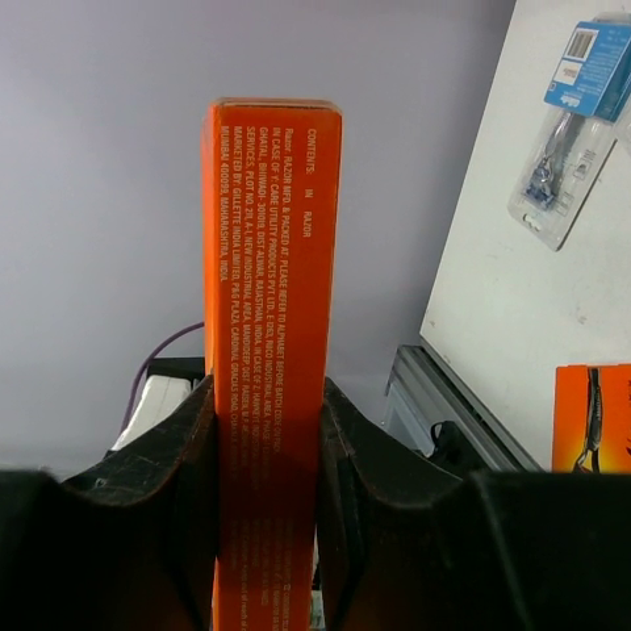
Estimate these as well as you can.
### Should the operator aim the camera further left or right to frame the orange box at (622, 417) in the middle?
right

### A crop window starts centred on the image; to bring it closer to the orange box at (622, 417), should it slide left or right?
right

